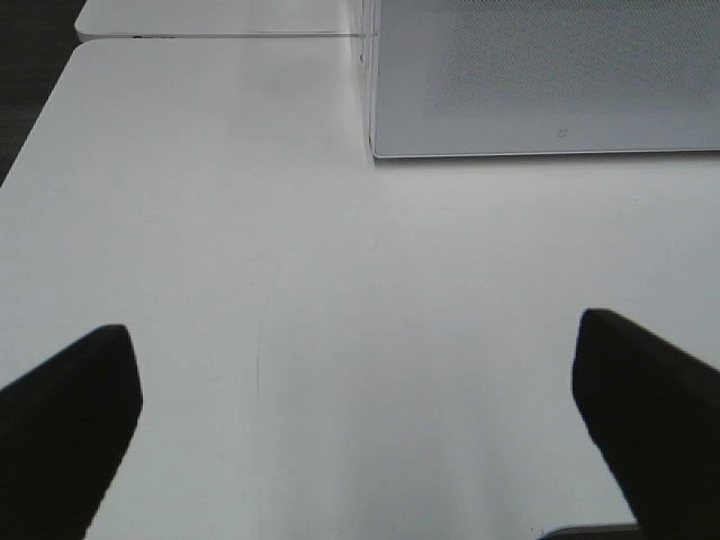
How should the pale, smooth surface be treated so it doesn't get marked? Avoid scraping it with the gripper
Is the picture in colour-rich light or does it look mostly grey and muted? Mostly grey and muted
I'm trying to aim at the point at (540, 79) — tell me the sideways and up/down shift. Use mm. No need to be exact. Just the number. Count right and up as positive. 160, 36
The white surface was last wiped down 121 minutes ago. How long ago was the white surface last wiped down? It was last wiped down 121 minutes ago.
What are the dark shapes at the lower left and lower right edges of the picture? Probably the gripper's fingers
